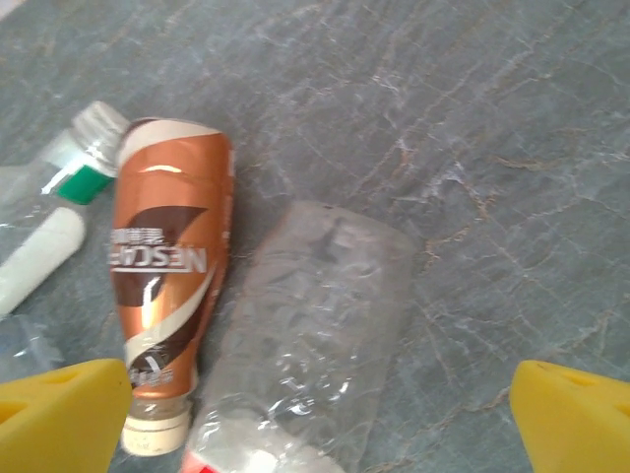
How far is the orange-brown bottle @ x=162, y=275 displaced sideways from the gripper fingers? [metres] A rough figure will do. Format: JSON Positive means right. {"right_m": -0.07}
